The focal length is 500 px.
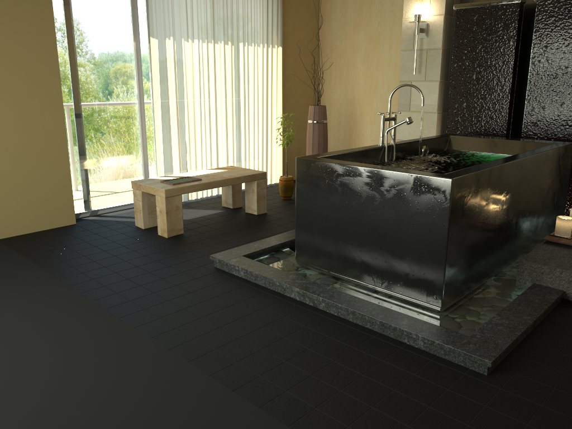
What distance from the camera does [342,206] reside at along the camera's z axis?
2991 mm

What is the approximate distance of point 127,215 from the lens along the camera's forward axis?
4.68m

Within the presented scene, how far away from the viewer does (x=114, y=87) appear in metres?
4.62

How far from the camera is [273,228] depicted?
4249 mm

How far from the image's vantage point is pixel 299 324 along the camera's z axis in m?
2.57

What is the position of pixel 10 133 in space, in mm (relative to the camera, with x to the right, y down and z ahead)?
(-2167, -575, 3893)

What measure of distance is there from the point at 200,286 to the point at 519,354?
179cm

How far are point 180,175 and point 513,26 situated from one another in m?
3.24

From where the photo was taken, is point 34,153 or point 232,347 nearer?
point 232,347

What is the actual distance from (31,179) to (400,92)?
3.64m

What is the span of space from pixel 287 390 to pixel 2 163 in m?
3.11

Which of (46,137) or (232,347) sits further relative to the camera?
(46,137)

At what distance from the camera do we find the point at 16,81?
386cm

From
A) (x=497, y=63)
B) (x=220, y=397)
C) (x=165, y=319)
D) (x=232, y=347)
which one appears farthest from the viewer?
(x=497, y=63)

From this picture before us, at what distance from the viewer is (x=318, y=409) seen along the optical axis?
6.23ft

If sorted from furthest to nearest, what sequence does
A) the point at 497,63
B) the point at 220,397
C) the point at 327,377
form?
the point at 497,63, the point at 327,377, the point at 220,397

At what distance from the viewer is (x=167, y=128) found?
4.87 metres

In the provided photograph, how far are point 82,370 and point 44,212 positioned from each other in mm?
2423

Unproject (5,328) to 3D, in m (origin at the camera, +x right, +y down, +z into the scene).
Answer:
(-1.43, 0.62, 2.52)

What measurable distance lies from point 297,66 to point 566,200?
11.1 ft

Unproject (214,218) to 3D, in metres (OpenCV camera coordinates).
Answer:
(-0.66, 0.10, 4.58)

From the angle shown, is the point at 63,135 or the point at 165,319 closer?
the point at 165,319

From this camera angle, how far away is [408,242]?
271cm
